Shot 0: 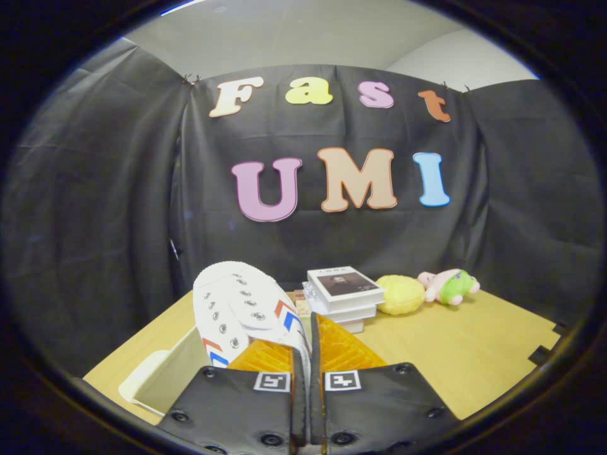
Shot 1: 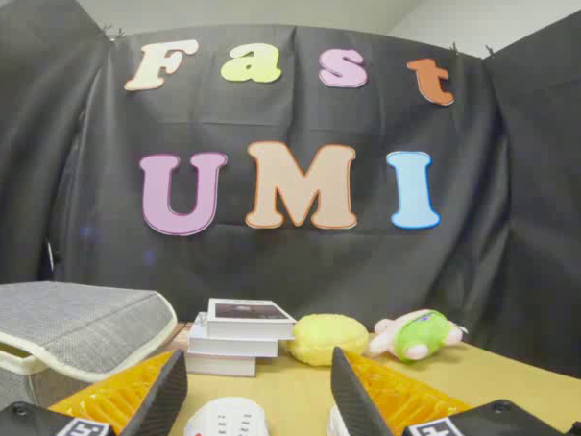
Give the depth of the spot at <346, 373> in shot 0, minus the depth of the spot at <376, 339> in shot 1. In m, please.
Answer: -0.578
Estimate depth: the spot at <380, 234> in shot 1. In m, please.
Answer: 1.080
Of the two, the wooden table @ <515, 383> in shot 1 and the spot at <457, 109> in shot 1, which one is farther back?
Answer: spot at <457, 109> in shot 1
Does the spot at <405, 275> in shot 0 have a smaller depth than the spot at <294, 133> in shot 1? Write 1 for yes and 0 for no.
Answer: 1
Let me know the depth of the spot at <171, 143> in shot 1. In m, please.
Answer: 1.064
